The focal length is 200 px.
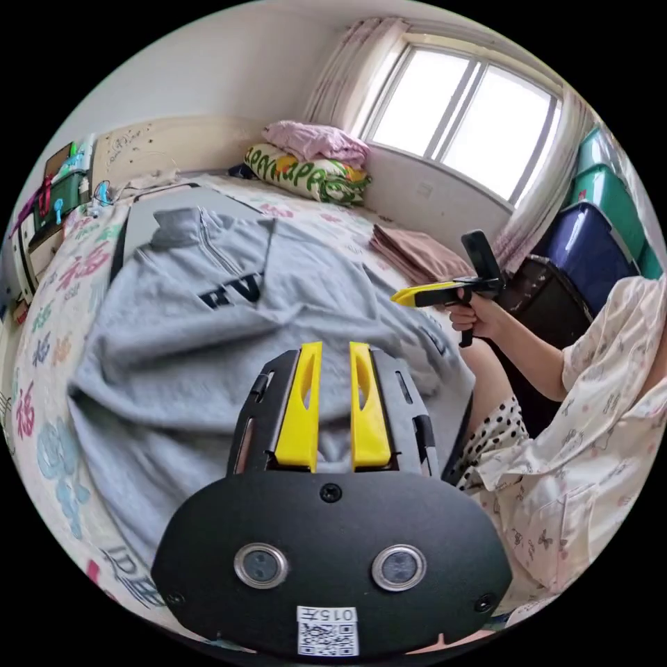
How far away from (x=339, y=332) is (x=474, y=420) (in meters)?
0.39

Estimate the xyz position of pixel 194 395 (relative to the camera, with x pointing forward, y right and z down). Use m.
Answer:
(0.167, -0.147, 0.058)

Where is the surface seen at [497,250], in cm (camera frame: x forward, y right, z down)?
(77.1, 88.4, -48.7)

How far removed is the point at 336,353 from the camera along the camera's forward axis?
26.1 cm

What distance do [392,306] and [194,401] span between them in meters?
0.36

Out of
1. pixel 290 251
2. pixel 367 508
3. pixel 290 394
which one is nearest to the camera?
pixel 367 508

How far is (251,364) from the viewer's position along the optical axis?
212 millimetres

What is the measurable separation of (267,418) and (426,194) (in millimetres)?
1522

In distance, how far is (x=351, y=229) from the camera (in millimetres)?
750

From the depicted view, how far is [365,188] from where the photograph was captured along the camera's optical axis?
1.23 meters

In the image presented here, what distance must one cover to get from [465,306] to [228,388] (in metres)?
0.34

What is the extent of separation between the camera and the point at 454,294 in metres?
0.24

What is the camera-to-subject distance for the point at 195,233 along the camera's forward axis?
0.32 m

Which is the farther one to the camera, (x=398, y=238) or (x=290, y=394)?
(x=398, y=238)

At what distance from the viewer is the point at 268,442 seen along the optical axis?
0.06m

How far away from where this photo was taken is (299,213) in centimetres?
70.4

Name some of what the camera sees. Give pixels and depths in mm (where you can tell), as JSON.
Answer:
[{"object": "folded pink garment", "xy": [417, 253], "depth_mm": 583}, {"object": "grey board", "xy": [149, 208]}, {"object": "printed bedspread", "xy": [42, 333]}, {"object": "gray long sleeve", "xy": [230, 326], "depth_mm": 209}]

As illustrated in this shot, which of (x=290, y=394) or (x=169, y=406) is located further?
(x=169, y=406)
